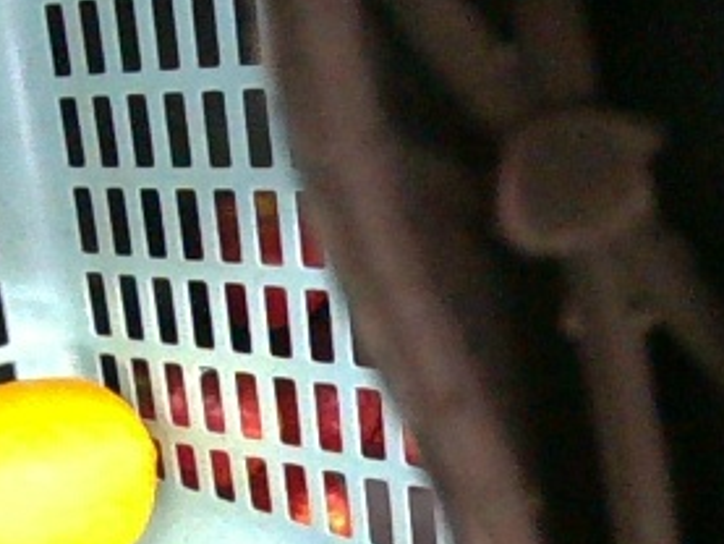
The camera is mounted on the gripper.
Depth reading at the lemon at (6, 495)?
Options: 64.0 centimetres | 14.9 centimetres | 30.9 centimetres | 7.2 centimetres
30.9 centimetres
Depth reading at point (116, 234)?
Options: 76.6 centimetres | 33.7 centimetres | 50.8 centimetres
33.7 centimetres
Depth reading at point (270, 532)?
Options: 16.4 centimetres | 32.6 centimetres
32.6 centimetres
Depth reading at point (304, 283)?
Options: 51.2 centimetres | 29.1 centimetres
29.1 centimetres
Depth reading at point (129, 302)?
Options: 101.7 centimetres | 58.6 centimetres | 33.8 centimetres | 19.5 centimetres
33.8 centimetres
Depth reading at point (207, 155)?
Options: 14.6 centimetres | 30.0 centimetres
30.0 centimetres
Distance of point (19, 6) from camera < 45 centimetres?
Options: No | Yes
Yes
